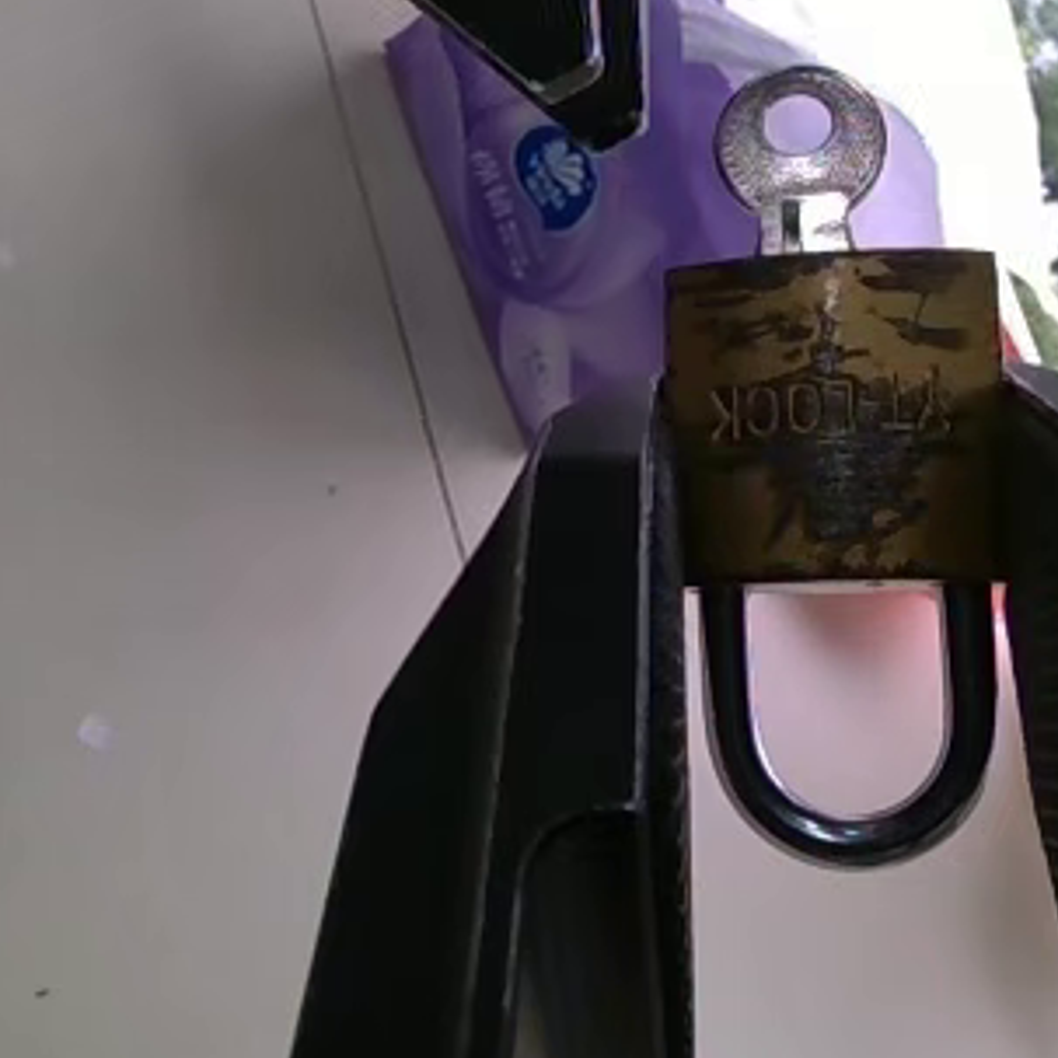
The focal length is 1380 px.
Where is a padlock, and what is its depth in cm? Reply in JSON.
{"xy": [832, 371], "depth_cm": 9.5}
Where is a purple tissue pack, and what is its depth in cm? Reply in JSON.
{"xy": [567, 239], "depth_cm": 31.0}
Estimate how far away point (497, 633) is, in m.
0.069
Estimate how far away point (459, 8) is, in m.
0.109
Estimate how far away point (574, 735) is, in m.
0.063
